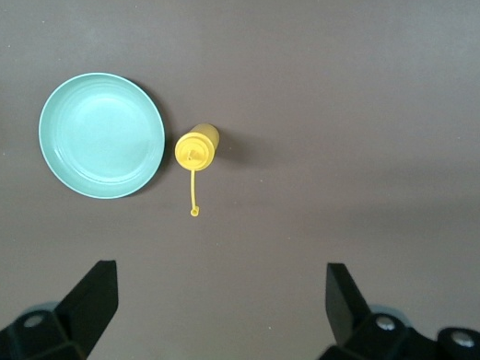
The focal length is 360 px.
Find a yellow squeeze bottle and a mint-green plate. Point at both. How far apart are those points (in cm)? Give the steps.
Yellow squeeze bottle: pixel (195, 148), depth ~ 42.3 cm
Mint-green plate: pixel (101, 129), depth ~ 57.0 cm
Gap across the image ~ 17.5 cm
Depth gap = 57.0 - 42.3 = 14.7 cm
Straight-line distance = sqrt(gap across the image**2 + depth gap**2) = sqrt(17.5**2 + 14.7**2) = 22.9 cm
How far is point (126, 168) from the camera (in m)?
0.58
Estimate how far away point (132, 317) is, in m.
0.63
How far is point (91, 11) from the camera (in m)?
0.55
